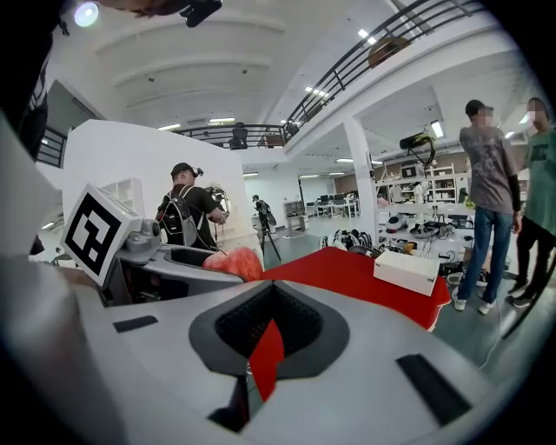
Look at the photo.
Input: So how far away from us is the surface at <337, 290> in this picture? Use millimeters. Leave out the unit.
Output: 455
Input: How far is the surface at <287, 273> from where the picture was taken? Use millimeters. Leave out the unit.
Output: 668
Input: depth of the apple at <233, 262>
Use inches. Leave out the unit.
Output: 5.8
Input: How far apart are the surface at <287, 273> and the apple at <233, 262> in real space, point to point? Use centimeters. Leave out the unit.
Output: 58.4
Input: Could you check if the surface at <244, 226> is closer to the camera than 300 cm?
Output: yep
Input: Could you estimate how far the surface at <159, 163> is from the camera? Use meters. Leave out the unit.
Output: 1.486
